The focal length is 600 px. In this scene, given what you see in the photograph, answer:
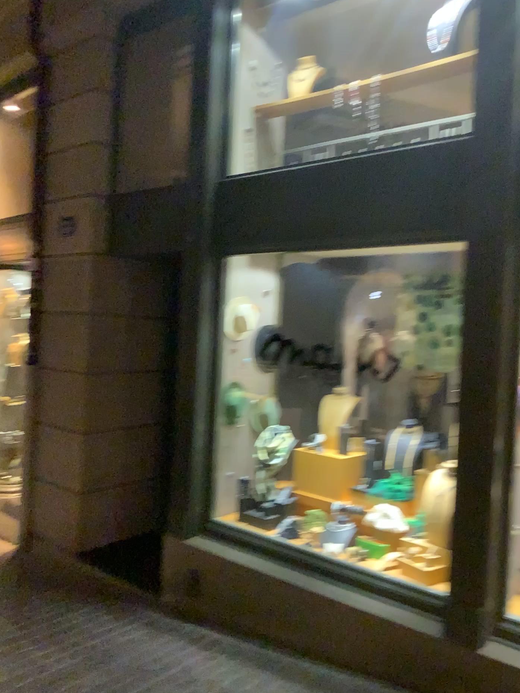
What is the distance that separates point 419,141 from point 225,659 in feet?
9.64

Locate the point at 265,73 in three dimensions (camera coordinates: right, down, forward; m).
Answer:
(0.04, -2.01, 4.36)

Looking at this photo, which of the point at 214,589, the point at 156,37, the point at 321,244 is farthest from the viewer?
the point at 156,37

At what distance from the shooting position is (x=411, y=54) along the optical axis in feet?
11.7

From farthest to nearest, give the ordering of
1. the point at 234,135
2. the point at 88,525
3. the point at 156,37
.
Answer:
1. the point at 88,525
2. the point at 156,37
3. the point at 234,135

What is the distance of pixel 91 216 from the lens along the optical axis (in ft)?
15.5

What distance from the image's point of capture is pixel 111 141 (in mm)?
4699

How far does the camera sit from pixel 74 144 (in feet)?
15.6

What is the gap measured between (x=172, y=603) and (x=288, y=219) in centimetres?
257

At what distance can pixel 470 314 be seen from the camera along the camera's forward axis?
110 inches

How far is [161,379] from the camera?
4856 millimetres

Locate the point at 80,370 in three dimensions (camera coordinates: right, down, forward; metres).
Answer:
(-1.43, 0.19, 4.77)

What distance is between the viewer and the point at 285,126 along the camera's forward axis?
4.44m

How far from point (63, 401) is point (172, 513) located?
1.43 m

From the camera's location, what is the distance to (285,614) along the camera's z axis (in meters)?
3.42

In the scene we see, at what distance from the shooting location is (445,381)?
4.36m

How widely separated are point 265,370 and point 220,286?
80 centimetres

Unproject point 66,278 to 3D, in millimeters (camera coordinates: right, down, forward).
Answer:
(-1557, -549, 4795)

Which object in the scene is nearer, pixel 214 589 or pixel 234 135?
pixel 214 589

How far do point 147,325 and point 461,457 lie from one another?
280 centimetres

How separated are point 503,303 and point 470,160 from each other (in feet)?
2.32

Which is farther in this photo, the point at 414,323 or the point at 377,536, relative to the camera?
the point at 414,323
